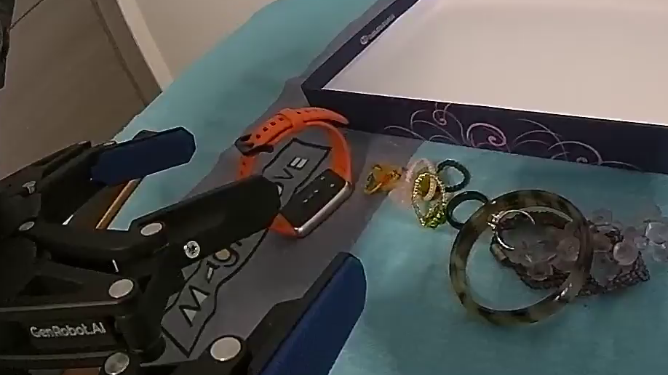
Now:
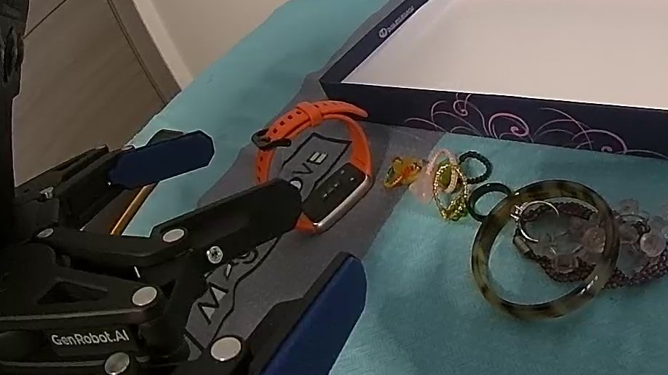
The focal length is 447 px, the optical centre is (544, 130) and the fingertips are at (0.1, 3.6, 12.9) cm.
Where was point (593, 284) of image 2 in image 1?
[568, 290]
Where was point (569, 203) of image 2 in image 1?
[544, 213]
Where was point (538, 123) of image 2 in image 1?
[516, 133]
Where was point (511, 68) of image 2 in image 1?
[489, 77]
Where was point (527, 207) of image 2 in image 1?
[504, 215]
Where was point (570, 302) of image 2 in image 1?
[545, 308]
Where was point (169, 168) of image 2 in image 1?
[150, 165]
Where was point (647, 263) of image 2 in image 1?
[620, 271]
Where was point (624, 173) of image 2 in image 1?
[598, 184]
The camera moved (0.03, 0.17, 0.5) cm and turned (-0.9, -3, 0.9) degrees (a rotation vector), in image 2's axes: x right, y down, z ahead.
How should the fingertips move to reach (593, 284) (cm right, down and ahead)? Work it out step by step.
Same point in image 1: (568, 290)
Lens distortion: small
Corrected for the turn = (568, 290) rotated by (0.9, 3, -0.9) degrees = (594, 282)
Parallax in y = 282 − 284 = -2 px, too small to triangulate
Depth by eye ≈ 15.3 cm
Right of the camera ≈ 1.8 cm
Down from the camera ≈ 5.5 cm
Offset = (right, down, depth) − fingertips = (1.8, 5.5, 15.3) − (0.1, 3.6, 12.9) = (1.7, 1.9, 2.4) cm
Between the fingers? no
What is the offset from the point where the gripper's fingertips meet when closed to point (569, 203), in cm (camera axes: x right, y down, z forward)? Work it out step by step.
Same point in image 1: (544, 213)
Lens distortion: small
Corrected for the turn = (544, 213) rotated by (0.9, 3, -0.9) degrees = (569, 206)
Parallax in y = 206 − 203 = 3 px, too small to triangulate
Depth by eye ≈ 18.5 cm
Right of the camera = (x − centre x) × depth ÷ focal length = (569 − 544) × 18.5 ÷ 447 = 1.0 cm
Down from the camera = (y − centre y) × depth ÷ focal length = (203 − 130) × 18.5 ÷ 447 = 3.0 cm
Offset = (right, down, depth) − fingertips = (1.0, 3.0, 18.5) − (0.1, 3.6, 12.9) = (0.9, -0.6, 5.6) cm
Between the fingers? no
